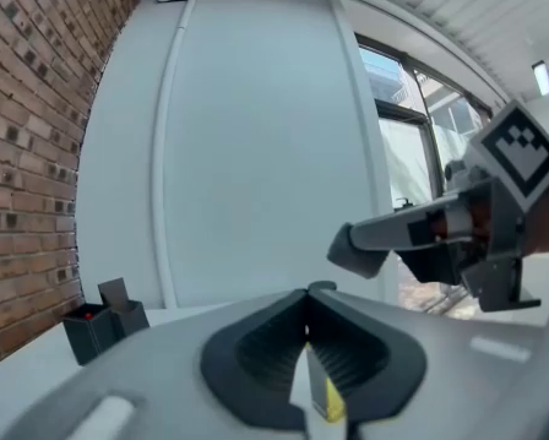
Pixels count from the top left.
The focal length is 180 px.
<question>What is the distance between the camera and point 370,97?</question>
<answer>28.6 in.</answer>
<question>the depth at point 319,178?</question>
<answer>27.7 in.</answer>
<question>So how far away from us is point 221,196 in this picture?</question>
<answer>25.3 in.</answer>
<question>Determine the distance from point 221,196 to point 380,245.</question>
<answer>22.9 in.</answer>
